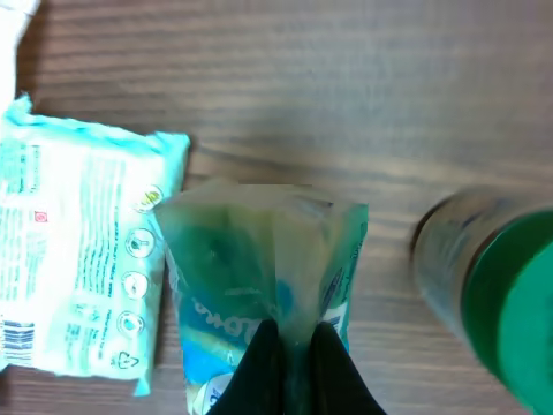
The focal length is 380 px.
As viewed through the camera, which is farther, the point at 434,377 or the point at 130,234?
the point at 434,377

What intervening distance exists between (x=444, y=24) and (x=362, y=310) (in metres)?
0.146

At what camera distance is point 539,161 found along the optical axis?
175 mm

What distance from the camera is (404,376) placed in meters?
0.191

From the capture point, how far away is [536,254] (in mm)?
98

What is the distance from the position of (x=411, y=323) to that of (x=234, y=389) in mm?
151

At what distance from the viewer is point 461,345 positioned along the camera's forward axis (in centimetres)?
18.8

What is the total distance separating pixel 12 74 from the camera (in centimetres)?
16.5

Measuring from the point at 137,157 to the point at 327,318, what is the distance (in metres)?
0.106

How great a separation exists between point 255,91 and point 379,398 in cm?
17.0

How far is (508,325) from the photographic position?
0.101 meters

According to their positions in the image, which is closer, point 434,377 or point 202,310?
point 202,310

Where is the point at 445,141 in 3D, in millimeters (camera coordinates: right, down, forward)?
(83, -33, 176)

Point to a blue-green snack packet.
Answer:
(252, 261)

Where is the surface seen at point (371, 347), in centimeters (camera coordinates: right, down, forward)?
(5.0, 7.3, 19.0)

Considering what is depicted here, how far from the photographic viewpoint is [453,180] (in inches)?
7.02

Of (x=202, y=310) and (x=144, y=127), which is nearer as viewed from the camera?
(x=202, y=310)

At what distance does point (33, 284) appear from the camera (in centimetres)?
16.8
